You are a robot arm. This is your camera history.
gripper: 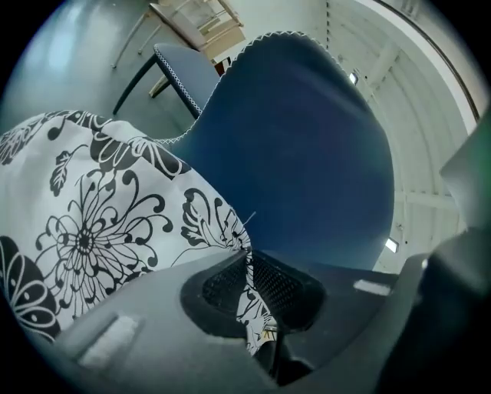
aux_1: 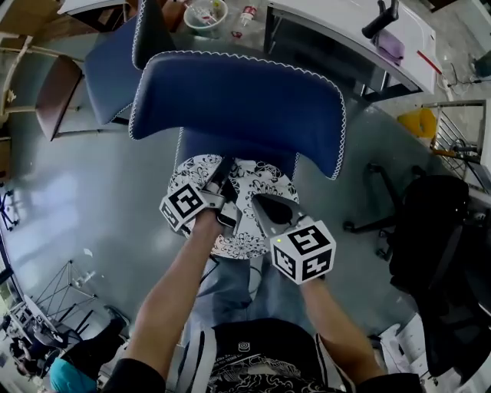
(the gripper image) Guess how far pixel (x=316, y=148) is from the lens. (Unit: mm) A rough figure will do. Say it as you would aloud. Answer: One hundred twenty-one millimetres.
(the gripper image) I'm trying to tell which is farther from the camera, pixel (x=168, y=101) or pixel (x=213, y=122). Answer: Pixel (x=168, y=101).
